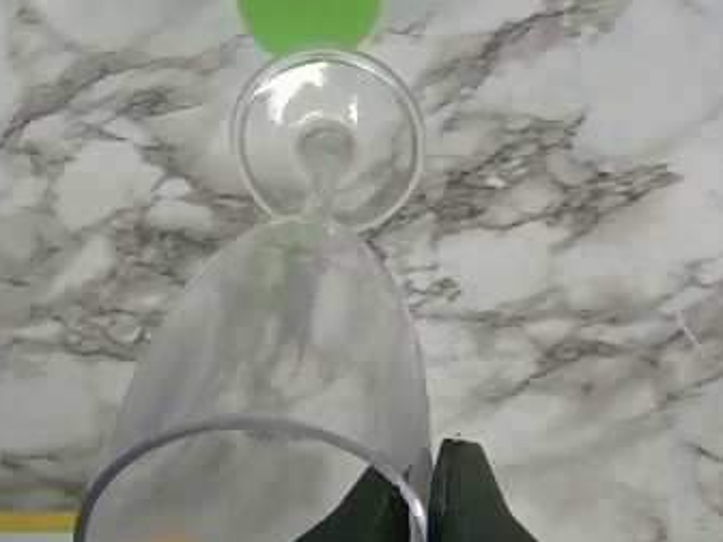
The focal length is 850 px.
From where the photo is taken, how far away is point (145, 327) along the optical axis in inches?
17.64

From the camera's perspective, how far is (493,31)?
42.6 centimetres

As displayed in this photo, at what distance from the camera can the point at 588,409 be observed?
40.4 cm

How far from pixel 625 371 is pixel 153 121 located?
0.270 m

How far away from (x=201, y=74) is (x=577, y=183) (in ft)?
0.652

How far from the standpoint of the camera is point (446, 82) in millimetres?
429

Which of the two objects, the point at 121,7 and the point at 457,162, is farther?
the point at 121,7

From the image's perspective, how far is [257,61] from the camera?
1.469 ft

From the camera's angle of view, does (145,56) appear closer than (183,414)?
No

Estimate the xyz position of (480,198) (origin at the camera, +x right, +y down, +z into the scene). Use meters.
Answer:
(0.060, -0.035, 0.421)

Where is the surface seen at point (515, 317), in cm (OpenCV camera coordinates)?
(7.7, 2.3, 41.4)

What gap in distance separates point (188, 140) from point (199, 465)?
313 millimetres

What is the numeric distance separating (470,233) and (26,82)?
24.3 centimetres

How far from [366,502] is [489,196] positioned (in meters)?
0.326

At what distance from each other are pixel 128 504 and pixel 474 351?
286mm

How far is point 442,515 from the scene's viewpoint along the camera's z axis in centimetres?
10.6

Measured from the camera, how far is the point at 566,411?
1.331ft

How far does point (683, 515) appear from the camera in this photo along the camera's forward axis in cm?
39.1

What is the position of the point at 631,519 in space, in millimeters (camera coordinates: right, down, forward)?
(133, 123, 396)

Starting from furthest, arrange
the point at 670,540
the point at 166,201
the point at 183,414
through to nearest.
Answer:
the point at 166,201
the point at 670,540
the point at 183,414

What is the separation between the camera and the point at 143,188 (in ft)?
1.489

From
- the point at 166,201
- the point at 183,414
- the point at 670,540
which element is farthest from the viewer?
the point at 166,201

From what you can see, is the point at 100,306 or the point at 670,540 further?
the point at 100,306
